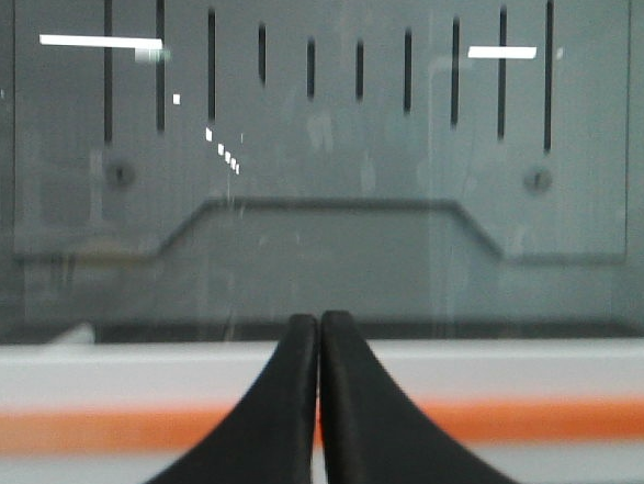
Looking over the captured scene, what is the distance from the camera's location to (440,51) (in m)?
1.058

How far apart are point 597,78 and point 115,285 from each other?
42.25 inches

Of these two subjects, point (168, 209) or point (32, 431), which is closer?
point (32, 431)

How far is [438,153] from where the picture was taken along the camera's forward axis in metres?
1.105

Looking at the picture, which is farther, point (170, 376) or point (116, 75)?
point (116, 75)

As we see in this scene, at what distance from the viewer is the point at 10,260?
1.053 m

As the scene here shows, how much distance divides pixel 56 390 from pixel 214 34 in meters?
0.861

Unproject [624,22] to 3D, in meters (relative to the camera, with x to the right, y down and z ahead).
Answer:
(0.631, -0.458, 1.104)

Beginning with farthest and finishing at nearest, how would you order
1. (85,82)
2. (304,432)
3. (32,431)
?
(85,82) > (32,431) > (304,432)

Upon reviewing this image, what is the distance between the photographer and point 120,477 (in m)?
0.375

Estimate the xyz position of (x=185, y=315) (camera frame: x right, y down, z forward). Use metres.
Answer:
(-0.280, 0.151, 1.111)

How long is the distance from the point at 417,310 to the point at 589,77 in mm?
593

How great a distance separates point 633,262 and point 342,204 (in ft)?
2.024

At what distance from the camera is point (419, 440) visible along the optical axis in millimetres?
71

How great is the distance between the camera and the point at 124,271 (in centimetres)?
110.4

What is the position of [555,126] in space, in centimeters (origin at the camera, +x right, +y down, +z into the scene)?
(48.4, -23.9, 110.7)

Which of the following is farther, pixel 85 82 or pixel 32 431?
pixel 85 82

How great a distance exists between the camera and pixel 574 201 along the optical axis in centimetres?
114.0

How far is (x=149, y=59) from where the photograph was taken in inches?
41.29

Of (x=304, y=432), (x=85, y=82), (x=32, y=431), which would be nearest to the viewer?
(x=304, y=432)

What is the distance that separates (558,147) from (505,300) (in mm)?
339

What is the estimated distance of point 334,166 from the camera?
1.105 meters

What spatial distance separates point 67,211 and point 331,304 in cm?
56.7
